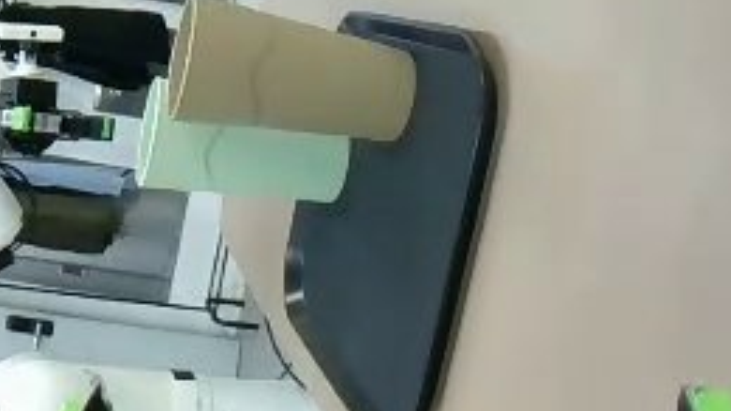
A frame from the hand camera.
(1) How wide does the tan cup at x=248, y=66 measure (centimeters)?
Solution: About 6.8 cm
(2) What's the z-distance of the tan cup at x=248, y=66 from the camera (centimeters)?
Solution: About 64.0 cm
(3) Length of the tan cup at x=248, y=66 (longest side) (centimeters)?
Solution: About 16.1 cm
